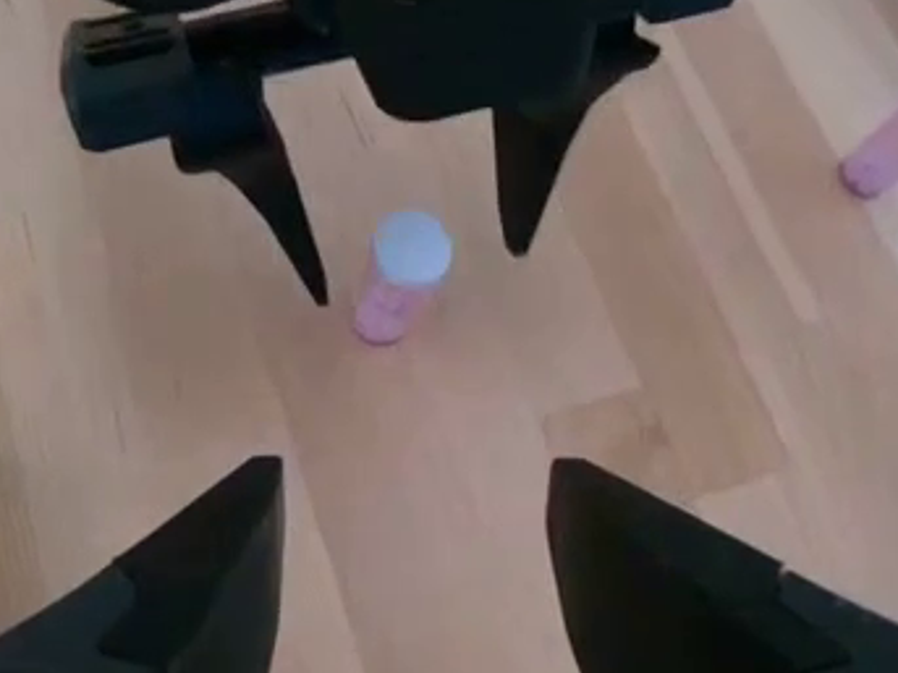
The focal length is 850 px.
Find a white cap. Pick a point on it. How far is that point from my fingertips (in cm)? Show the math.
Where the fingertips would meet: at (411, 509), depth: about 10.9 cm
White cap: at (414, 242), depth: about 27.6 cm
Forward = object depth - fingertip depth = 27.6 - 10.9 = 16.7 cm
Right of the fingertips: about 1.7 cm
Down from the fingertips: about -5.8 cm
Total distance = sqrt(forward^2 + right^2 + down^2) = sqrt(16.7^2 + 1.7^2 + (-5.8)^2) = 17.8 cm
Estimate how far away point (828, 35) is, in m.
0.417
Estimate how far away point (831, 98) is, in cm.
40.3
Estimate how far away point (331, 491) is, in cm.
30.6
